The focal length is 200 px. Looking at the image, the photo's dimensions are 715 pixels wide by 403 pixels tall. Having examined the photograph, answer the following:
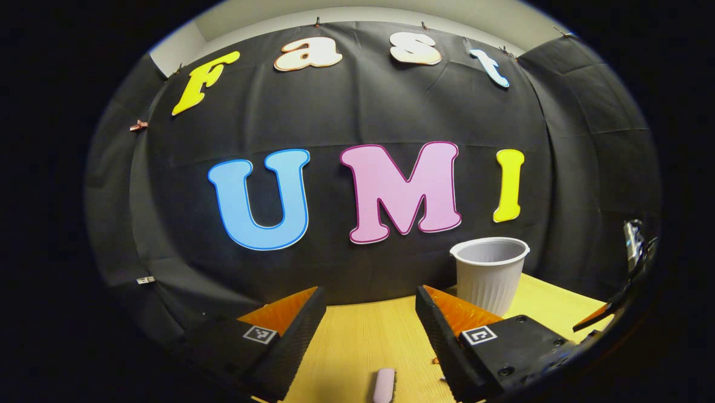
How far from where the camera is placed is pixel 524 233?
0.51m

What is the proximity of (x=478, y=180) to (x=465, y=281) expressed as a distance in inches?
13.08

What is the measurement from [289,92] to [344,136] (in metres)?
0.23

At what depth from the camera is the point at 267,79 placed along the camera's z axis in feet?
1.44

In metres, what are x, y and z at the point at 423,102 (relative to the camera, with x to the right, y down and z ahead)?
(0.186, -0.326, 0.467)

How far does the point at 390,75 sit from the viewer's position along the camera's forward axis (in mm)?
460

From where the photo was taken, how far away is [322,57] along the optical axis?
0.45 metres

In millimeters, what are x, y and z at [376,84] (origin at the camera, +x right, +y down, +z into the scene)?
(49, -380, 459)

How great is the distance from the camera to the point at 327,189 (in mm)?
473

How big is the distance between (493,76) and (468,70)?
0.13 m

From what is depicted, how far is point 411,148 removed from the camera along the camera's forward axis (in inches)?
18.57

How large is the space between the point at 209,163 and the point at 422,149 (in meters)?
0.61

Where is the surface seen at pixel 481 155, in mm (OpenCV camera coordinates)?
(376, -161, 488)

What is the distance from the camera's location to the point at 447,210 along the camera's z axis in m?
0.50

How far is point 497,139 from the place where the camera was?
1.582 feet

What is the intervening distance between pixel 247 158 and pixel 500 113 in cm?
82.6

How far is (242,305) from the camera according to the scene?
0.53 meters

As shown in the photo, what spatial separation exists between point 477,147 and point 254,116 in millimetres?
660
